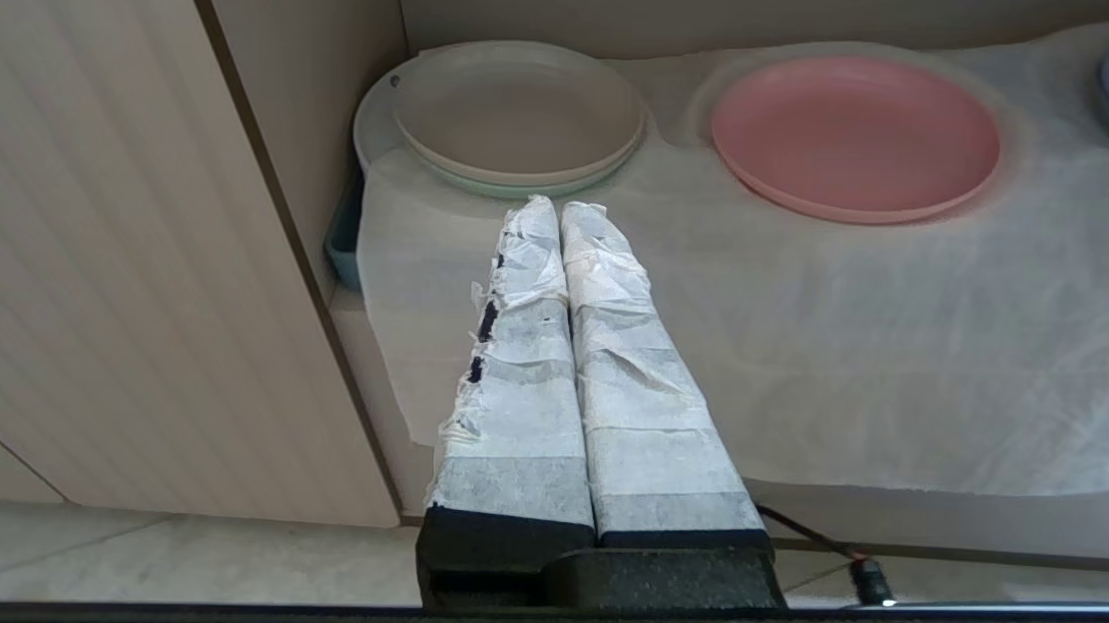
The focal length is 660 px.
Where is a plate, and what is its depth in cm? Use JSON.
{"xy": [856, 138], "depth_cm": 49.1}
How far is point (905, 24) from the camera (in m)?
0.622
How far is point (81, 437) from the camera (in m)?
0.629
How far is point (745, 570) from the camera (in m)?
0.069
